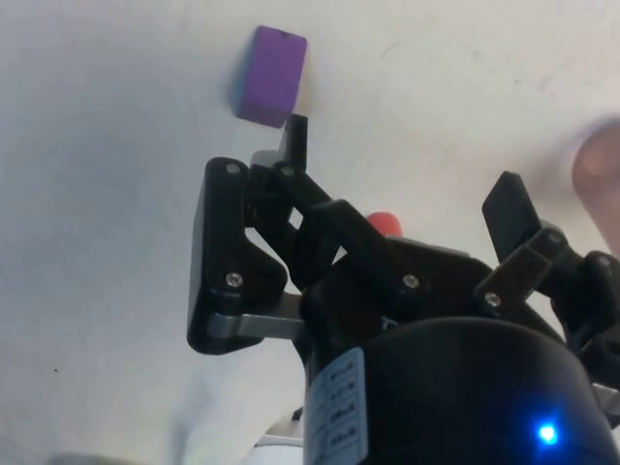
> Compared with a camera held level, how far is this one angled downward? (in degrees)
approx. 51°
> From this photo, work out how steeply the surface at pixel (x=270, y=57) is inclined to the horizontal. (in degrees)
approx. 43°
